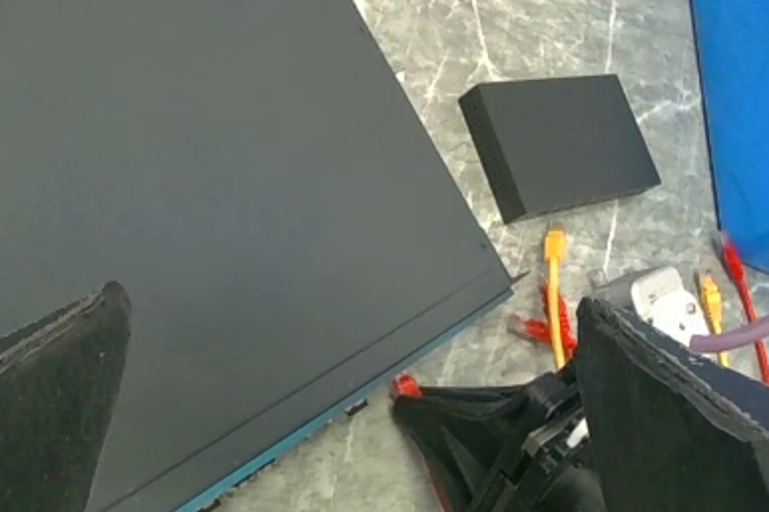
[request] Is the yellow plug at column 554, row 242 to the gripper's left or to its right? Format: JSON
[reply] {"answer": "right"}
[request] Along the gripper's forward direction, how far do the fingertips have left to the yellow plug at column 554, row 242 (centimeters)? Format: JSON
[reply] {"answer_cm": 26.0}
